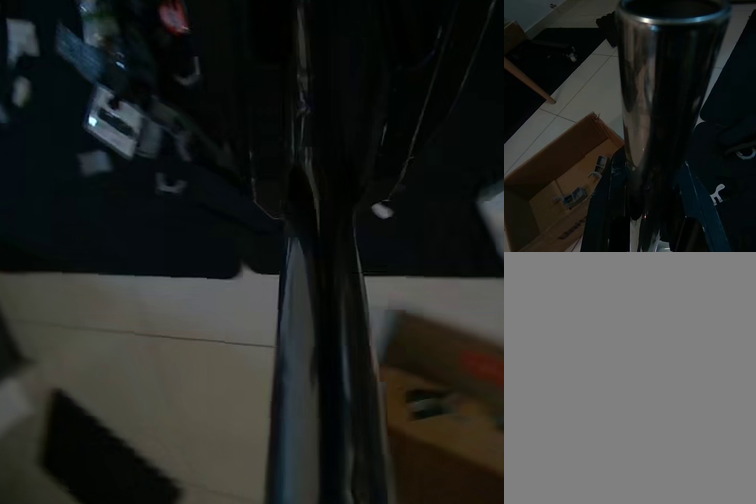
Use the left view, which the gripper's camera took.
- camera depth of pixel (x=503, y=255) (mm): 622
- viewer distance to pixel (x=425, y=396) (mm): 746
- viewer distance to pixel (x=43, y=63) (mm): 852
